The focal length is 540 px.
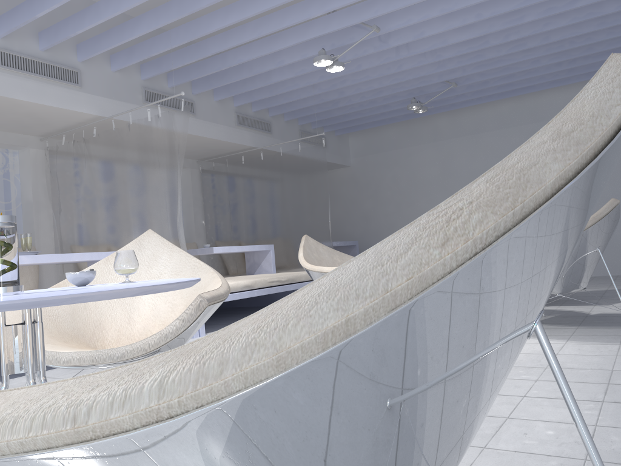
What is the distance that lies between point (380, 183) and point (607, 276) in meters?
3.49

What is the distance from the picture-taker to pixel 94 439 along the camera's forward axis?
362 millimetres

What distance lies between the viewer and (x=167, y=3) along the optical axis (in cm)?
414

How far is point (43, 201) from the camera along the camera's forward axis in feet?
17.8

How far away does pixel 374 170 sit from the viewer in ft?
28.6

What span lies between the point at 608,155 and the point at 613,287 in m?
5.65

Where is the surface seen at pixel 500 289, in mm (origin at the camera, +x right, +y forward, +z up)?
(157, 445, -47)

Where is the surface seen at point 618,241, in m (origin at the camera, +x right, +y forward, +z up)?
(3.94, 6.86, -0.10)

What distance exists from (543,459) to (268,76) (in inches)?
200

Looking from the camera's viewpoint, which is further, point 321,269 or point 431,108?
point 431,108

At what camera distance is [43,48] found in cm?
444

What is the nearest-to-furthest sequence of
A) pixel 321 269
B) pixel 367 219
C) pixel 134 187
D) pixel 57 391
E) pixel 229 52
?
1. pixel 57 391
2. pixel 321 269
3. pixel 134 187
4. pixel 229 52
5. pixel 367 219

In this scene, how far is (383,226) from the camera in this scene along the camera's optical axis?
8631 mm

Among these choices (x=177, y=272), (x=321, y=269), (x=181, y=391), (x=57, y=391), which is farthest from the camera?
(x=321, y=269)

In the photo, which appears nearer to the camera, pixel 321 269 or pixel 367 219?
pixel 321 269

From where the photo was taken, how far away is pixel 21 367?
123 centimetres

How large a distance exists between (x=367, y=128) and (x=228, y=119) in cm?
306

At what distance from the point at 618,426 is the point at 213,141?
5416mm

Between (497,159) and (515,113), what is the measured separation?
664 mm

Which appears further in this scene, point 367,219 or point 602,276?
point 367,219

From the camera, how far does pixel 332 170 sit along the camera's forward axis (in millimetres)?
9133

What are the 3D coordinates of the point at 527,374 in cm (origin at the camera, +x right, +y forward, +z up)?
(91, 225, -59)

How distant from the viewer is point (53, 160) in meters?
5.37
